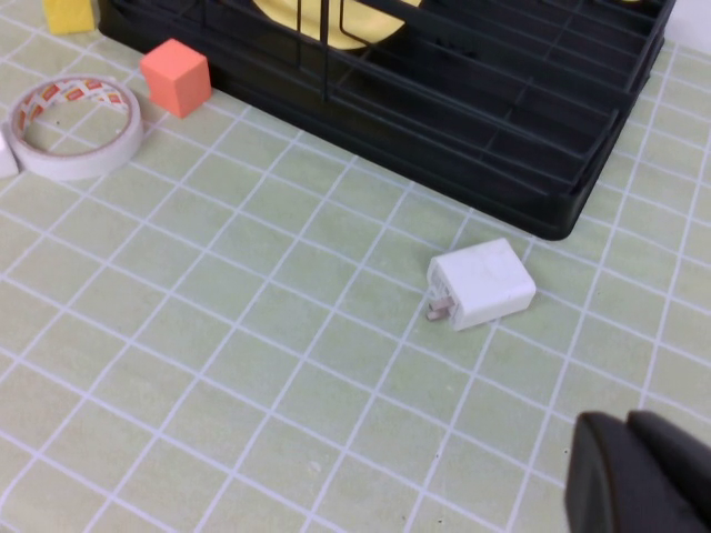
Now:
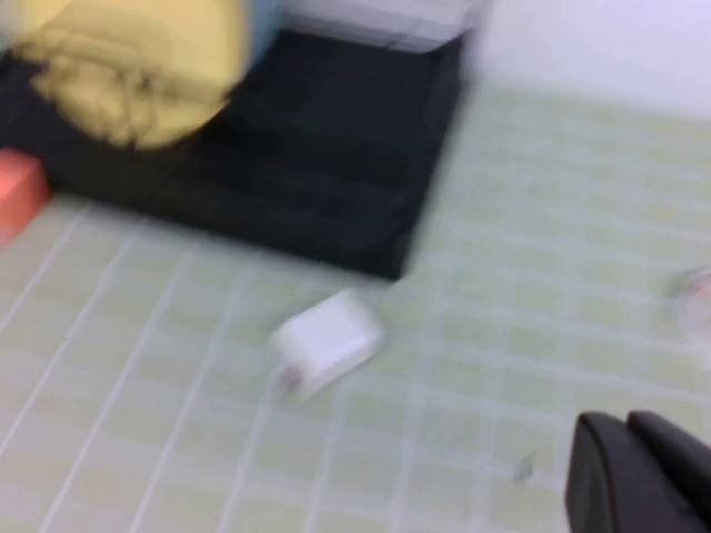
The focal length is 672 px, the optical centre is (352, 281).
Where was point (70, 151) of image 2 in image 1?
[249, 40]
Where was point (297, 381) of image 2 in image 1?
[442, 316]
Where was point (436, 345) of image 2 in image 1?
[589, 315]
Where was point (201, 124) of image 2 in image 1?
[386, 36]
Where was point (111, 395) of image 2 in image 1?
[256, 292]
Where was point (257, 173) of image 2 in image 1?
[431, 97]
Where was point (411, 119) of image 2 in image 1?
[603, 68]
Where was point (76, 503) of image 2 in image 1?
[210, 388]
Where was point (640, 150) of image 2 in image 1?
out of view
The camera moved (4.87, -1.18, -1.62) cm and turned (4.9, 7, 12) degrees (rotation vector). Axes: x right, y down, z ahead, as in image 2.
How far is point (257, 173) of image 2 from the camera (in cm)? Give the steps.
In image 1: (431, 97)
Lens distortion: small
With the camera's turn undone = (431, 97) rotated by (-4.9, -7, -12) degrees = (315, 154)
Shift in x = 315 - 257 = 58 px
Pixels from centre = 315 - 352 = -37 px
Depth = (focal length * move right - pixels from centre * move ahead) / shift = (672 * 4.87 - (-37) * (-1.62)) / 58 = (3272.64 - 59.94) / 58 = 3212.7 / 58 = 55.4 cm
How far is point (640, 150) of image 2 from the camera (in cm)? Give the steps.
In image 1: out of view, so can't triangulate
Depth ~ 66.5 cm
